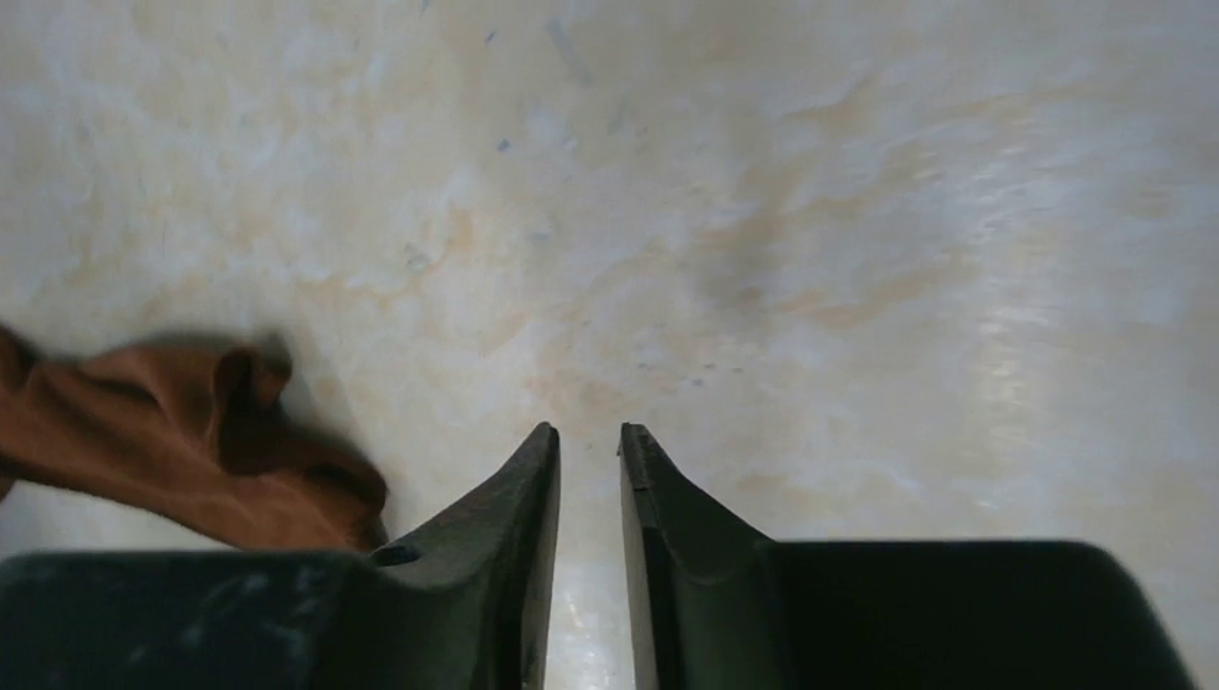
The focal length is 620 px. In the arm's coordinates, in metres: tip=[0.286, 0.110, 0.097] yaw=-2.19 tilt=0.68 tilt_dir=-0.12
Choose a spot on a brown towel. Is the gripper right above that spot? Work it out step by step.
Brown towel: pixel (150, 427)
Spot straight below the gripper: (680, 346)
Error right in the image ≈ -0.294 m
Error up in the image ≈ -0.075 m
Image right, in the arm's axes = (cos(yaw), sin(yaw)) = (cos(-2.19), sin(-2.19)) = (-0.580, -0.814)
Image up, in the arm's axes = (-sin(yaw), cos(yaw)) = (0.814, -0.580)
Move = error right × image right + error up × image up = -0.294 × (-0.580, -0.814) + (-0.075) × (0.814, -0.580) = (0.109, 0.283) m
Target = tip + move = (0.286, 0.110) + (0.109, 0.283) = (0.395, 0.393) m
Distance to move = √(0.109² + 0.283²) = 0.303 m
Lined up (within 0.02 m)? 0.303 ≥ 0.02, so no
